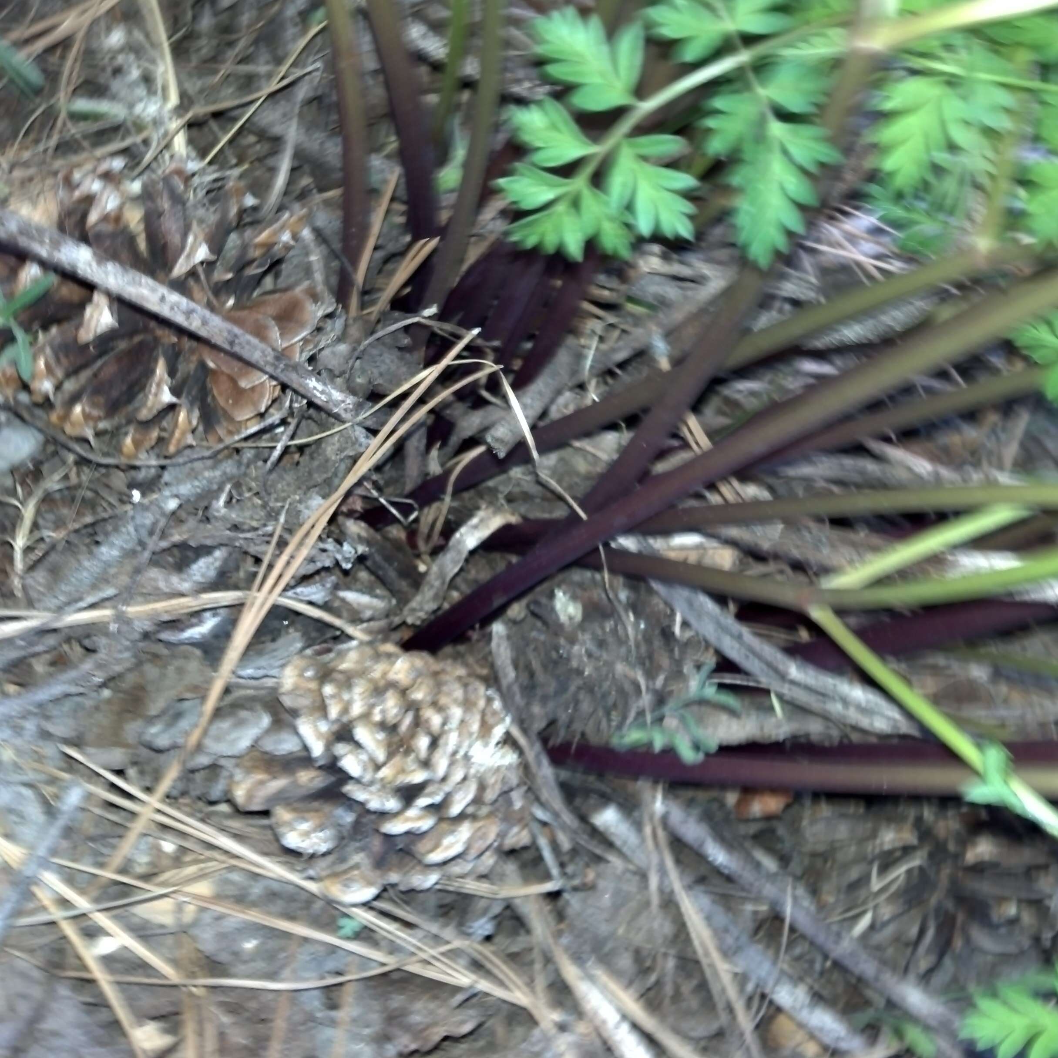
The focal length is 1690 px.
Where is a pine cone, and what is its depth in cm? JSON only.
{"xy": [389, 771], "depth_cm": 41.7}
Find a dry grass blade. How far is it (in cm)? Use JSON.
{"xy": [283, 579], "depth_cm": 42.9}
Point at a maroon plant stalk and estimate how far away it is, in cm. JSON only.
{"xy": [945, 767], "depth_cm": 40.9}
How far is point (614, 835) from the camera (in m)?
0.454
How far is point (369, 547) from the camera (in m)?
0.443
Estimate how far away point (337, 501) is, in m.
0.431
